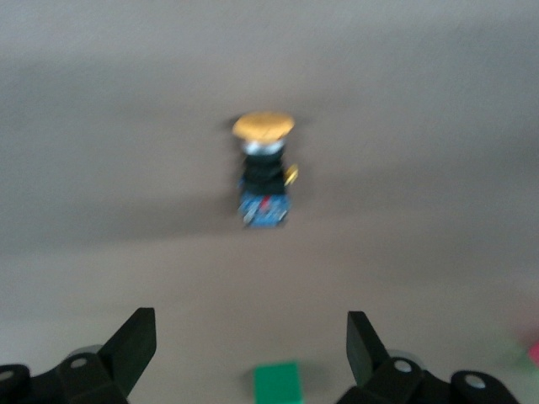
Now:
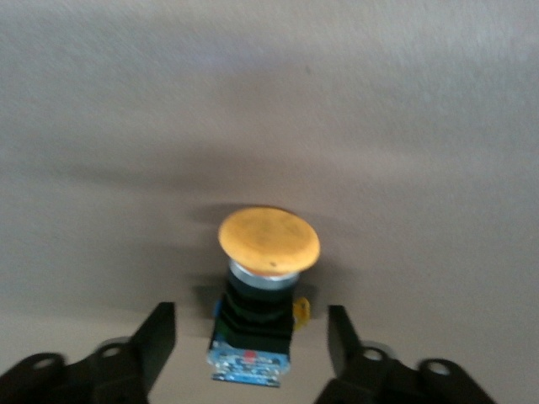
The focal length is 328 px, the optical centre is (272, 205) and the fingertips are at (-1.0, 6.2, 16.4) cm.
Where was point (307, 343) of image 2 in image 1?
[301, 205]
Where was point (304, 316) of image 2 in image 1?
[294, 177]
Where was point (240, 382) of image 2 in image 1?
[261, 227]
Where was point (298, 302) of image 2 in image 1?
[290, 170]
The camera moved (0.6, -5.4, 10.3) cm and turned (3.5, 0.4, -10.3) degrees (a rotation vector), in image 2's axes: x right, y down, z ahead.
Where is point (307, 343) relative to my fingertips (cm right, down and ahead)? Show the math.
In image 1: (301, 205)
Lens distortion: small
Corrected for the turn = (301, 205) rotated by (-3.5, -0.4, 10.3) degrees = (297, 230)
Disparity in y = 230 − 343 = -113 px
Pixels from centre = 230 − 205 = 25 px
Depth = (focal length × move down − pixels from centre × move ahead) / disparity = (328 × (-5.4) − 25 × 10.3) / (-113) = (-1771.2 − 257.5) / (-113) = -2028.7 / (-113) = 18.0 cm
Right of the camera = (x − centre x) × depth / focal length = (307 − 272) × 18.0 / 328 = 1.9 cm
Down from the camera = (y − centre y) × depth / focal length = (343 − 205) × 18.0 / 328 = 7.6 cm
From the fingertips = (right, down, depth) − fingertips = (1.9, 7.6, 18.0) − (-1.0, 6.2, 16.4) = (2.9, 1.4, 1.6) cm
Is that point where the fingertips would close? maybe
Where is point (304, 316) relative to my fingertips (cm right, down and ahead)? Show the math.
In image 1: (294, 177)
Lens distortion: small
Corrected for the turn = (294, 177) rotated by (-3.5, -0.4, 10.3) degrees = (294, 201)
Disparity in y = 201 − 316 = -115 px
Pixels from centre = 201 − 205 = -4 px
Depth = (focal length × move down − pixels from centre × move ahead) / disparity = (328 × (-5.4) − (-4) × 10.3) / (-115) = (-1771.2 − (-41.2)) / (-115) = -1730 / (-115) = 15.0 cm
Right of the camera = (x − centre x) × depth / focal length = (304 − 272) × 15.0 / 328 = 1.5 cm
Down from the camera = (y − centre y) × depth / focal length = (316 − 205) × 15.0 / 328 = 5.1 cm
From the fingertips = (right, down, depth) − fingertips = (1.5, 5.1, 15.0) − (-1.0, 6.2, 16.4) = (2.5, -1.1, -1.4) cm
Is that point where the fingertips would close? maybe
